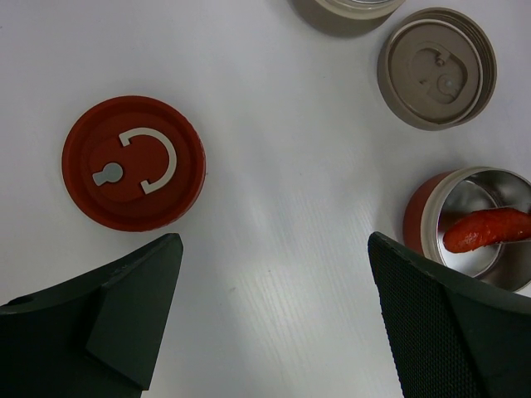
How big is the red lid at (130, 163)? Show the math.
Physical size ≈ 11.4 cm
Opposite edges: (62, 163), (205, 163)
Size in pixels = 205 - 62 = 143 px
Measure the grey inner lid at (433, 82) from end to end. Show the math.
Physical size ≈ 10.1 cm
Opposite edges: (429, 120), (442, 22)
Size in pixels = √((442 - 429)² + (120 - 22)²) = 99 px
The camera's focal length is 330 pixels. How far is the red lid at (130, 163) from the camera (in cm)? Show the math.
Distance from the camera = focal length × physical size / size in pixels = 330 × 11.4 / 143 = 26.3 cm
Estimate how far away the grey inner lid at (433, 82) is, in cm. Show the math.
Distance from the camera = focal length × physical size / size in pixels = 330 × 10.1 / 99 = 33.7 cm
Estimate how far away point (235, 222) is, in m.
0.29
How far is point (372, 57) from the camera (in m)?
0.32
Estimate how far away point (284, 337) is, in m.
0.30
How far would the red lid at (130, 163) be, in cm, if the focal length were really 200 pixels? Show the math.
Distance from the camera = focal length × physical size / size in pixels = 200 × 11.4 / 143 = 15.9 cm
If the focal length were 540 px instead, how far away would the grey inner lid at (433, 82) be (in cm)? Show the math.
Distance from the camera = focal length × physical size / size in pixels = 540 × 10.1 / 99 = 55.1 cm
